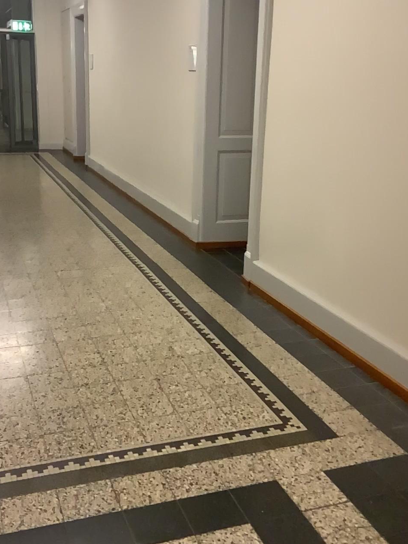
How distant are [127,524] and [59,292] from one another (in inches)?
97.8

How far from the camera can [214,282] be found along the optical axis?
16.3 feet

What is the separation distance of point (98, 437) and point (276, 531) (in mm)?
893

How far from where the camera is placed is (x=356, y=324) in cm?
379

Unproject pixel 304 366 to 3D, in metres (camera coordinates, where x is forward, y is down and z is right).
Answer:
(3.65, 0.50, 0.53)

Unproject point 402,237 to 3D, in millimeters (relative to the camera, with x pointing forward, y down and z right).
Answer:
(3326, -168, 962)

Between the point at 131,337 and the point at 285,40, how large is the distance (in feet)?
6.83

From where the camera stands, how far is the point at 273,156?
4.56 metres

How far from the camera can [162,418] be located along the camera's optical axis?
10.1ft

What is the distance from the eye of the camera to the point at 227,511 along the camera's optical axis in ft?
8.05

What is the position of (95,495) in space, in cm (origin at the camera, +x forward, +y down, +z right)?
(252, 81, -39)

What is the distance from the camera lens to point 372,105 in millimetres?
3464

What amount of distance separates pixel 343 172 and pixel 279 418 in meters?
1.45

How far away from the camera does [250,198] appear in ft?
16.2

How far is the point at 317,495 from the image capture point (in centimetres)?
256

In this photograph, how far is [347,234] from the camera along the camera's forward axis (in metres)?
3.80
